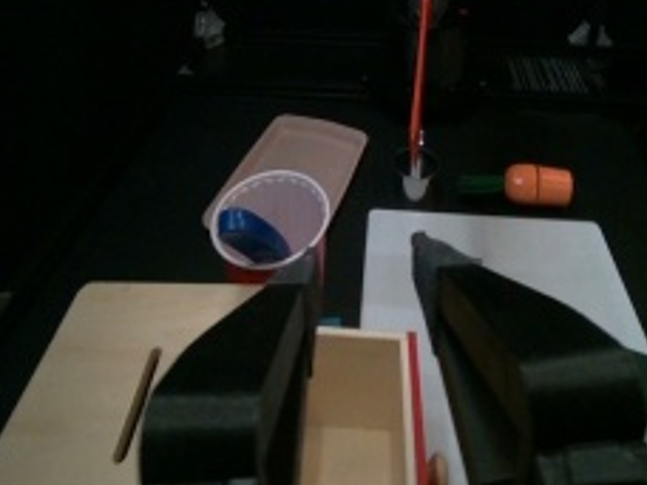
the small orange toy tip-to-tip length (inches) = 3.2
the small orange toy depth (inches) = 21.0
